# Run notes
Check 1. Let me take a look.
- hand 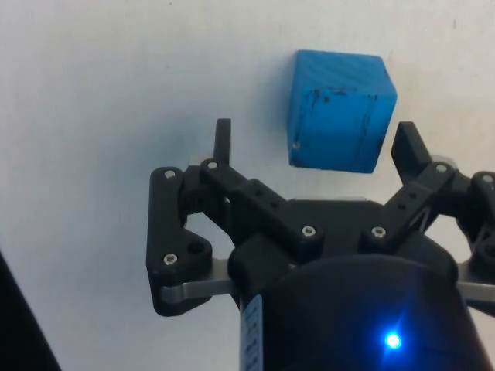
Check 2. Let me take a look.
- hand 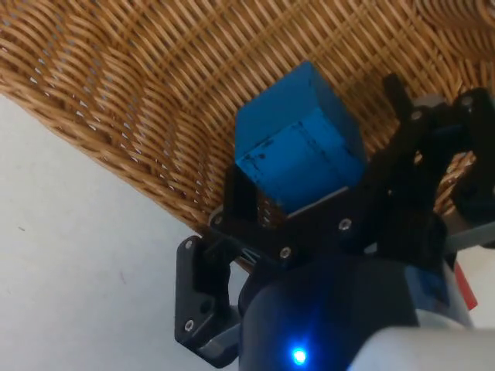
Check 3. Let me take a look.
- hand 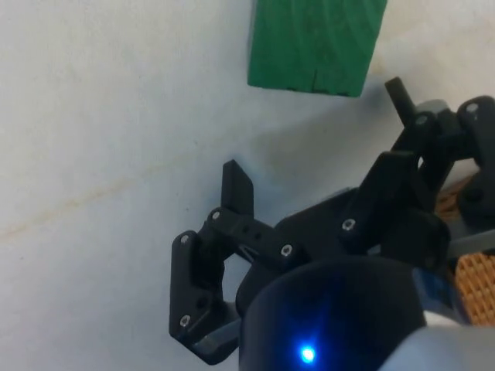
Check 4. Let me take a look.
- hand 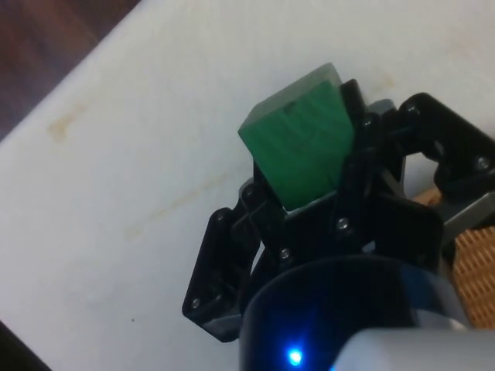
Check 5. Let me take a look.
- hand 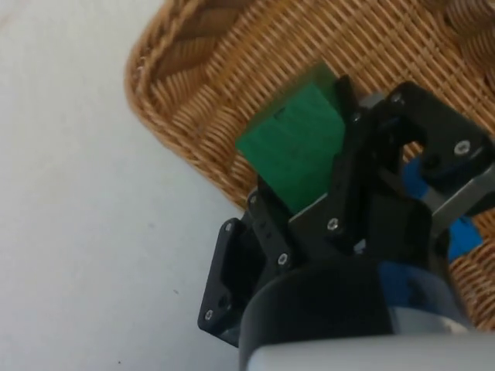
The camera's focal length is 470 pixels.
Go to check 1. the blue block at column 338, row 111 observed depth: 22.8 cm
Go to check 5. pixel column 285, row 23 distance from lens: 29.7 cm
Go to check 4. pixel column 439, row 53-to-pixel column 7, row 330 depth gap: 24.0 cm
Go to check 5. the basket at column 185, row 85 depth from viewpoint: 29.9 cm
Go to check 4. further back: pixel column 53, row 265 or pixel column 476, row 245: pixel column 53, row 265
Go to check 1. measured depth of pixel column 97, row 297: 42.6 cm
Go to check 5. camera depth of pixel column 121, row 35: 32.5 cm
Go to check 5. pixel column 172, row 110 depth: 28.8 cm
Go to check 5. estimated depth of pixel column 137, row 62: 26.3 cm
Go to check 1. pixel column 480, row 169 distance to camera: 32.7 cm
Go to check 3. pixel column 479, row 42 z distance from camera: 23.3 cm
